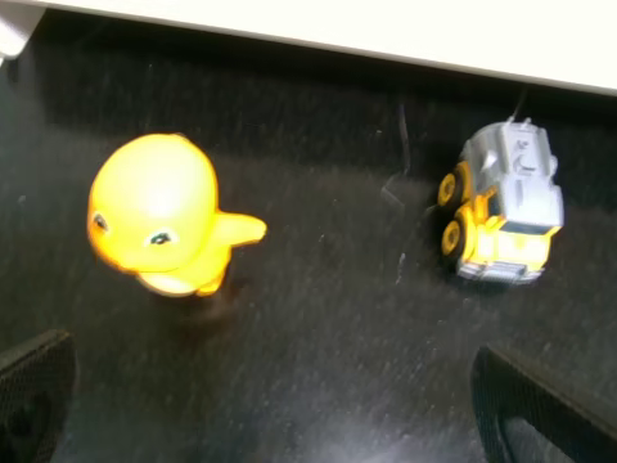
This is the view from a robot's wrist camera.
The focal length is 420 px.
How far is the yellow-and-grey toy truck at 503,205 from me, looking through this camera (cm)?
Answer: 26.9 cm.
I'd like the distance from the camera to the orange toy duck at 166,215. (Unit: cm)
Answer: 18.6 cm.
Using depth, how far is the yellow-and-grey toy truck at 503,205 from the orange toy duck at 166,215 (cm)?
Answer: 21.8 cm.
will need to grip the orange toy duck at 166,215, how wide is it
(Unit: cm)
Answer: 6.7 cm.
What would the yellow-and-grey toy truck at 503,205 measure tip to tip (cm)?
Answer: 11.5 cm.
